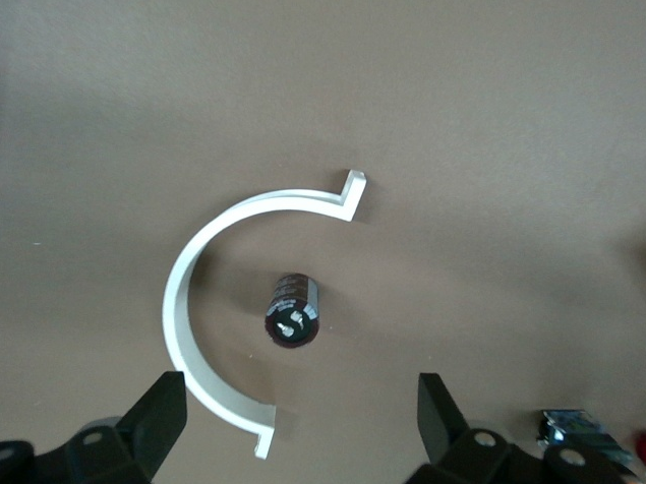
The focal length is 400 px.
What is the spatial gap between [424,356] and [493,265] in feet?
0.26

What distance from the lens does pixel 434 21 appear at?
222mm

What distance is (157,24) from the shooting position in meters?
0.22

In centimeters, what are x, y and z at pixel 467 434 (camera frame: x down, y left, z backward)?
(5.3, -4.0, -10.7)

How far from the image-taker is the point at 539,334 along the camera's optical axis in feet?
0.89

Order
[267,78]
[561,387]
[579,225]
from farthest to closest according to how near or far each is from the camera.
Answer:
[561,387]
[579,225]
[267,78]

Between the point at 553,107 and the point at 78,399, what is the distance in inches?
14.48

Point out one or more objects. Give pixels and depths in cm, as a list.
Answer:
- white C-shaped bracket (176,306): 23.7 cm

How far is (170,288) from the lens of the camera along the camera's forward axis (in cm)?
23.3

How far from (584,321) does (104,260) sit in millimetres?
325

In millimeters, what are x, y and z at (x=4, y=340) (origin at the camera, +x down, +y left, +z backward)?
(66, 214, -264)

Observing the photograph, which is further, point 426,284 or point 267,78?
point 426,284

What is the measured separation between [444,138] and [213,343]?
200mm

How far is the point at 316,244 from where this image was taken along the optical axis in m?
0.25

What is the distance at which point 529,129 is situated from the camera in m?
0.24

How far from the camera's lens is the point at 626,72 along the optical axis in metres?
0.23

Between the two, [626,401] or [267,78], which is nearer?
[267,78]

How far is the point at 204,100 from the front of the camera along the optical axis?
9.07 inches
